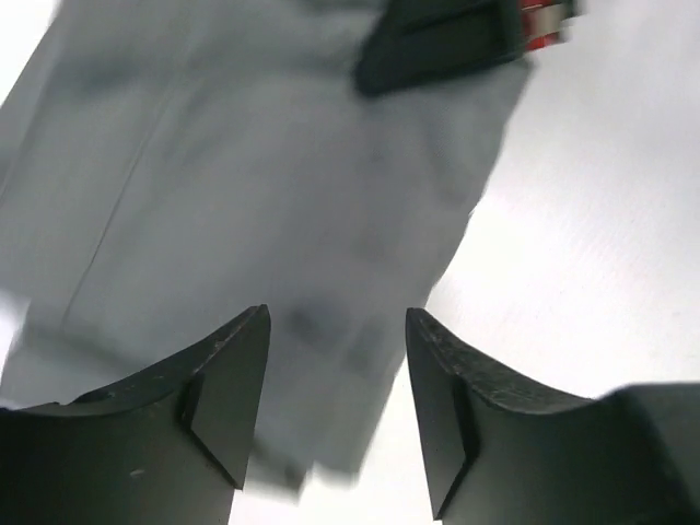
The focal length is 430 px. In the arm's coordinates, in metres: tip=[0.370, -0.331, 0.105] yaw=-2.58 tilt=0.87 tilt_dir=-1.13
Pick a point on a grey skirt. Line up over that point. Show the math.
Grey skirt: pixel (241, 186)
Spot straight below the gripper: (320, 293)
Offset right in the image ≈ -0.041 m
Offset up in the image ≈ 0.057 m
Image right, in the arm's axes = (cos(yaw), sin(yaw)) = (cos(-2.58), sin(-2.58)) = (-0.846, -0.533)
Image up, in the arm's axes = (-sin(yaw), cos(yaw)) = (0.533, -0.846)
Move = offset right × image right + offset up × image up = -0.041 × (-0.846, -0.533) + 0.057 × (0.533, -0.846) = (0.065, -0.026) m
Goal = tip + move = (0.370, -0.331) + (0.065, -0.026) = (0.435, -0.357) m
Distance to move = √(0.065² + (-0.026)²) = 0.070 m
Lined up already (within 0.02 m)? 0.070 ≥ 0.02, so no
